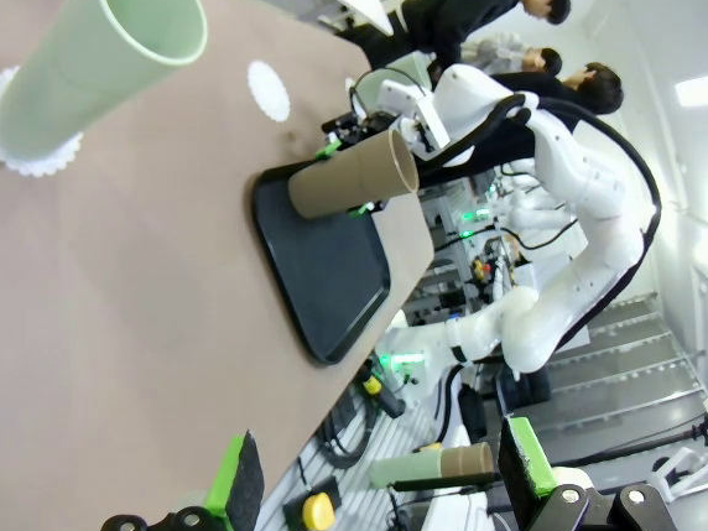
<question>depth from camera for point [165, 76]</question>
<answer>22.3 cm</answer>
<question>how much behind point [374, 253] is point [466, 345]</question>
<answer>20.3 cm</answer>
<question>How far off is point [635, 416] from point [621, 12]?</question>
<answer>362.3 cm</answer>
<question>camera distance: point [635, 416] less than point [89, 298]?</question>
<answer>nope</answer>
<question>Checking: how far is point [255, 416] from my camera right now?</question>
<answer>43.1 cm</answer>
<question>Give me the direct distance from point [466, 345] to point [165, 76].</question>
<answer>91.9 cm</answer>
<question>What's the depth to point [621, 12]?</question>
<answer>317.5 cm</answer>
